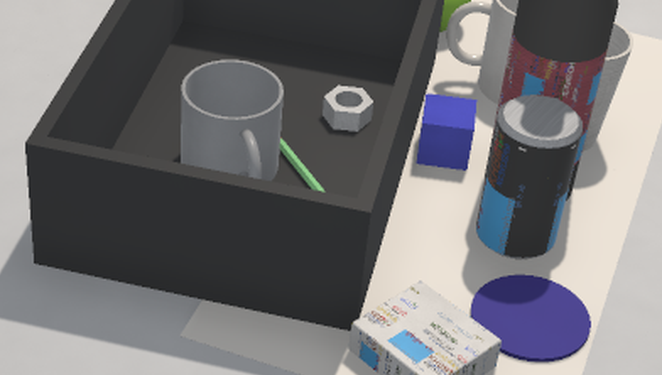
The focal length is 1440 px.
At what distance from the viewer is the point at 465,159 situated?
1.26 m

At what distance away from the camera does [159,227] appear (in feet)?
3.53

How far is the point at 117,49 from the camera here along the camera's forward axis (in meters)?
1.20

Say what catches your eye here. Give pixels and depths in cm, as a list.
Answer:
- nut [348,108]: 128.2 cm
- bottle [568,4]: 110.9 cm
- box [424,345]: 105.3 cm

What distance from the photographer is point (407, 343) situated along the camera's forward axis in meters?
1.05

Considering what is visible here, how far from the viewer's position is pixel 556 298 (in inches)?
44.92

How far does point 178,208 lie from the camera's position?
3.478 ft

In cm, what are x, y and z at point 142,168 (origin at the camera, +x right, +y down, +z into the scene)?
(-13.7, -1.4, 104.3)

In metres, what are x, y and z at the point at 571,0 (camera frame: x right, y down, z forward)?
(0.182, -0.141, 1.108)

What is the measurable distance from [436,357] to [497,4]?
0.39 metres

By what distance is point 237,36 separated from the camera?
4.574 ft

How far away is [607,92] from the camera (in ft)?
4.11
